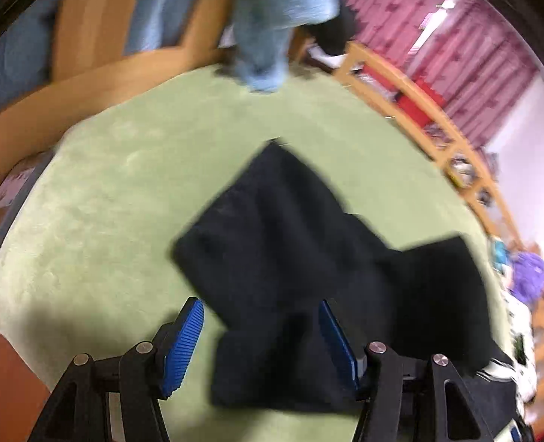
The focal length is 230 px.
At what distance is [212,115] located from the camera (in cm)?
29.8

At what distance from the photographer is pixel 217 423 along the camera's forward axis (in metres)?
0.096

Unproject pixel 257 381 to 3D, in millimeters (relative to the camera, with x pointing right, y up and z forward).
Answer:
(-8, -100, 120)

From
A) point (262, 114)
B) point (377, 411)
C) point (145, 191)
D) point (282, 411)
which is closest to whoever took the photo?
point (377, 411)

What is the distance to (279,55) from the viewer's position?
1.369ft

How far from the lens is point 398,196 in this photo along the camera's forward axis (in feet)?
1.479

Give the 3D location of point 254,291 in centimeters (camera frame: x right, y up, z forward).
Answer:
(-1.2, -5.0, 16.0)

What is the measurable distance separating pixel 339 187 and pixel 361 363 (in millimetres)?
296

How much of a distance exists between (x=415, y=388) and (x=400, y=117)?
1.150 metres

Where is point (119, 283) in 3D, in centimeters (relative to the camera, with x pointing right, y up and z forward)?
(-9.9, -3.9, 12.3)

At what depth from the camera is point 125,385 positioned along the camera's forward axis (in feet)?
0.150

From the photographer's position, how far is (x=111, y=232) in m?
0.140

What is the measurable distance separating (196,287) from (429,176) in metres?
0.984

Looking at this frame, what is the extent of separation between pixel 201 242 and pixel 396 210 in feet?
1.220

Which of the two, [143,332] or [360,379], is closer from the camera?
[360,379]

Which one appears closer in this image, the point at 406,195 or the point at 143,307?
the point at 143,307

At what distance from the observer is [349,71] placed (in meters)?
0.850

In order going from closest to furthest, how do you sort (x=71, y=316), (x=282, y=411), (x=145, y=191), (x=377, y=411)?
(x=377, y=411)
(x=71, y=316)
(x=282, y=411)
(x=145, y=191)

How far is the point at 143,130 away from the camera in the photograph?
217mm

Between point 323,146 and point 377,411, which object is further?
point 323,146

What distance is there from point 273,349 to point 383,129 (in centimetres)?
92.4

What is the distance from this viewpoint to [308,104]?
54.5 centimetres

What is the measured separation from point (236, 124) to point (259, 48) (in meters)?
0.244
